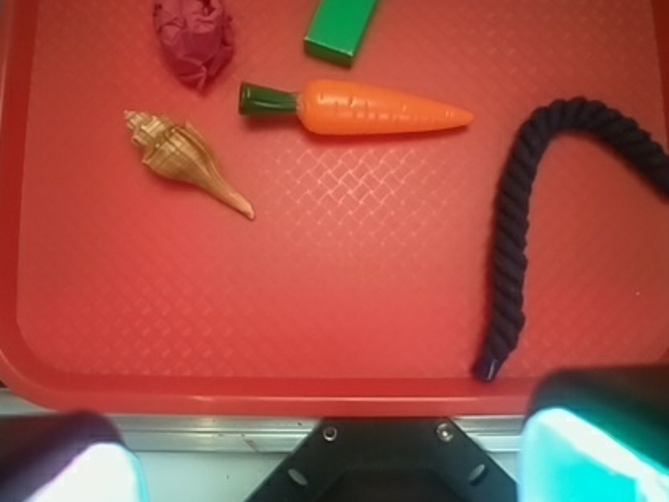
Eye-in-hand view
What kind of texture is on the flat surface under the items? It has a raised, crisscross pattern like a basket weave.
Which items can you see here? There is a crumpled piece of reddish paper, a green block, a carrot, a seashell and a dark rope, all on a red tray.
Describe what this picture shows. A view from above of a red tray holding a few small objects, including a toy-like carrot, a shell and a curved dark rope, with parts of a gripper along the bottom edge.
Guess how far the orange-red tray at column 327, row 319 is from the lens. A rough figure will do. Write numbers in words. Eleven inches.
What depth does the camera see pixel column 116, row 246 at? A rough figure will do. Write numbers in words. Eleven inches.
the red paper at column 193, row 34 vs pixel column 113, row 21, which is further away Pixel column 113, row 21.
